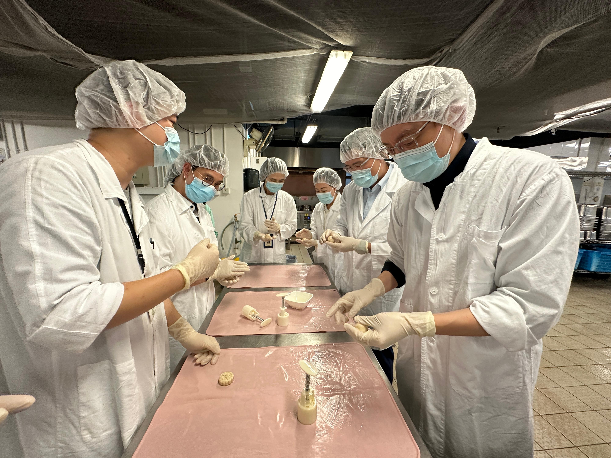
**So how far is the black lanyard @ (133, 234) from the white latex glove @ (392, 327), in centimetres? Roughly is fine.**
about 67 centimetres

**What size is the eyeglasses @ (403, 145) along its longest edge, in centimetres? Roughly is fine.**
about 15 centimetres

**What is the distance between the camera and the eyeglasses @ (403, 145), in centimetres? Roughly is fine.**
about 81 centimetres

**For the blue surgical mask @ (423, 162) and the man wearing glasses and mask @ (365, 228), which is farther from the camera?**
the man wearing glasses and mask

